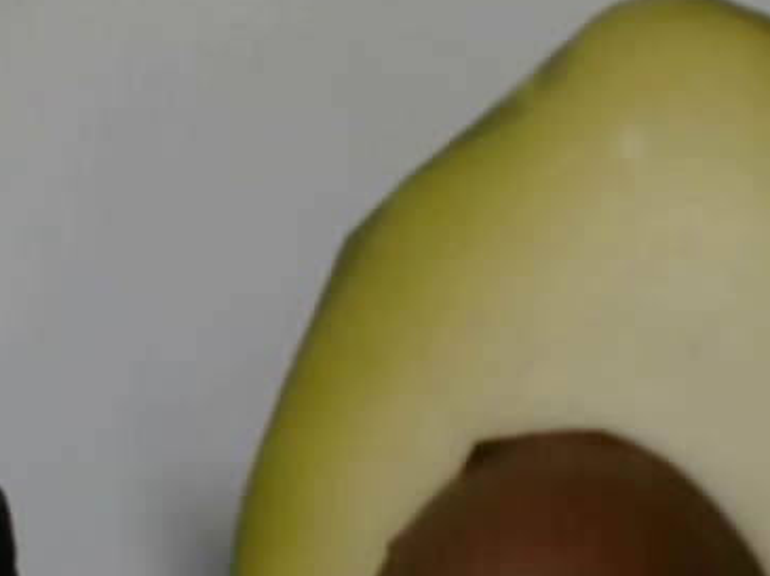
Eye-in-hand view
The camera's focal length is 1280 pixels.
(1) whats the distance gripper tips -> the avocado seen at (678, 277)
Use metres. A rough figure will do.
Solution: 0.03
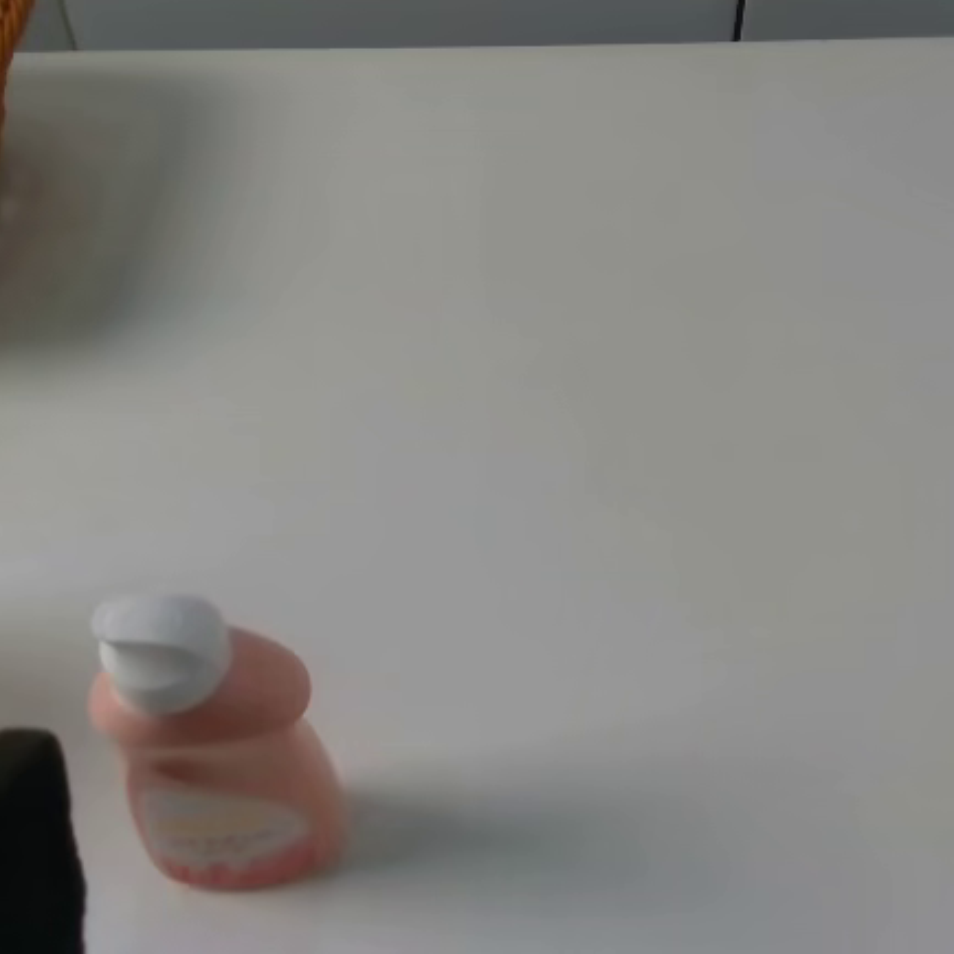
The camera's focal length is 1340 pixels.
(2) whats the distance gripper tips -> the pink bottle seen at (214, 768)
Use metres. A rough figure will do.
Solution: 0.23
